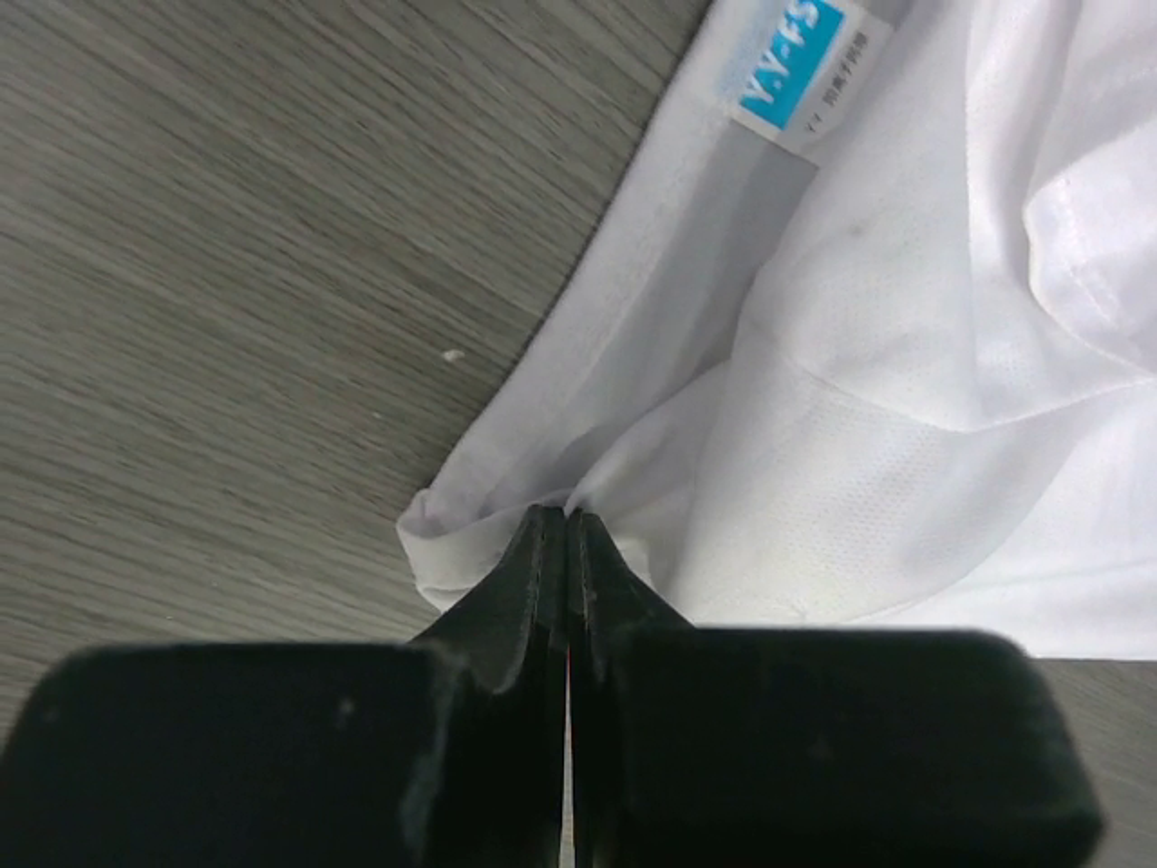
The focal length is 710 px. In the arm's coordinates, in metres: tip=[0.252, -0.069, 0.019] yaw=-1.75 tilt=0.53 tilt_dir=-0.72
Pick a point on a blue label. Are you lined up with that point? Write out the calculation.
Blue label: at (785, 71)
Spot straight below the gripper: (555, 507)
Offset right in the picture: about 0.039 m
Offset up in the picture: about 0.086 m
Picture right, in the arm's axes = (cos(yaw), sin(yaw)) = (cos(-1.75), sin(-1.75)) = (-0.178, -0.984)
Picture up, in the arm's axes = (-sin(yaw), cos(yaw)) = (0.984, -0.178)
Move = offset right * picture right + offset up * picture up = 0.039 * (-0.178, -0.984) + 0.086 * (0.984, -0.178) = (0.078, -0.054) m
New position = tip + move = (0.252, -0.069) + (0.078, -0.054) = (0.330, -0.123) m
Length of the move = sqrt(0.078^2 + (-0.054)^2) = 0.095 m
Lined up (within 0.02 m)? 0.095 >= 0.02, so no
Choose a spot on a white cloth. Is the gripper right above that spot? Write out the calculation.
White cloth: at (881, 416)
Spot straight below the gripper: (555, 507)
Offset right in the picture: about 0.053 m
Offset up in the picture: about 0.029 m
Picture right, in the arm's axes = (cos(yaw), sin(yaw)) = (cos(-1.75), sin(-1.75)) = (-0.178, -0.984)
Picture up, in the arm's axes = (-sin(yaw), cos(yaw)) = (0.984, -0.178)
Move = offset right * picture right + offset up * picture up = 0.053 * (-0.178, -0.984) + 0.029 * (0.984, -0.178) = (0.019, -0.057) m
New position = tip + move = (0.252, -0.069) + (0.019, -0.057) = (0.271, -0.126) m
Length of the move = sqrt(0.019^2 + (-0.057)^2) = 0.060 m
Lined up (within 0.02 m)? 0.060 >= 0.02, so no
